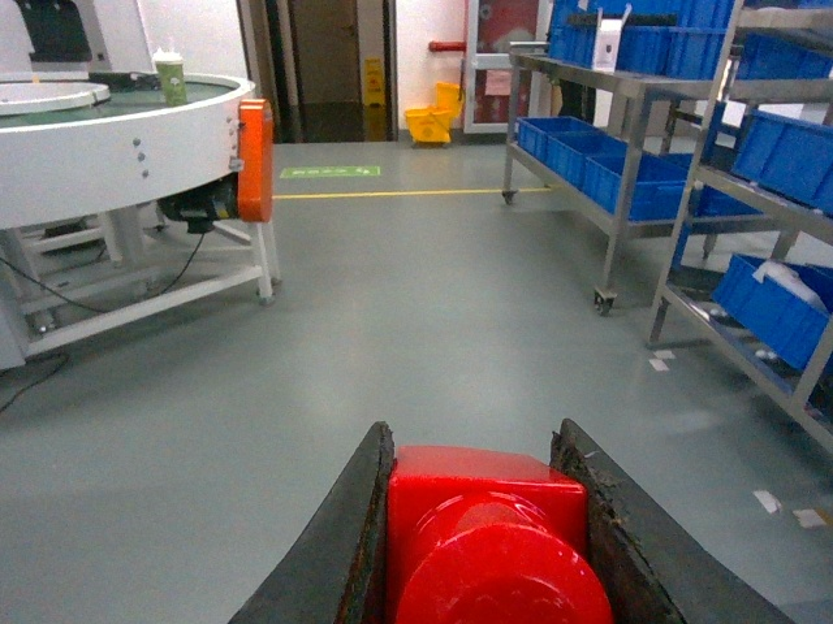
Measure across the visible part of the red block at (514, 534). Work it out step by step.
True size: about 3.0 cm
Endpoints: (389, 534), (585, 534)
Size in pixels = 585 - 389 = 196 px
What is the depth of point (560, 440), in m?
0.09
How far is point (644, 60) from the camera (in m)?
2.17
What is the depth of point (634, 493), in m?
0.07
